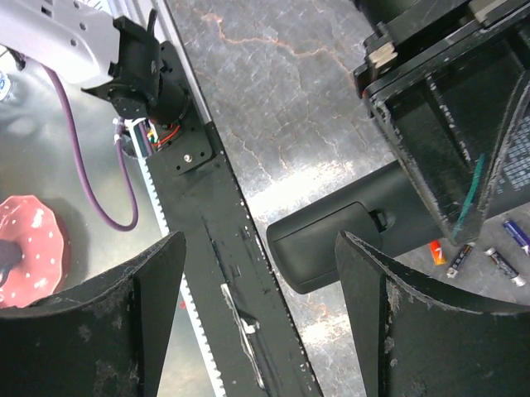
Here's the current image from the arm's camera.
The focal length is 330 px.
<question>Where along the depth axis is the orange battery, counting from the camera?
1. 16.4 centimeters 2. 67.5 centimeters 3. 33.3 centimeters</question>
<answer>3</answer>
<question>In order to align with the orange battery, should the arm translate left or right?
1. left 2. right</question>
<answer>2</answer>
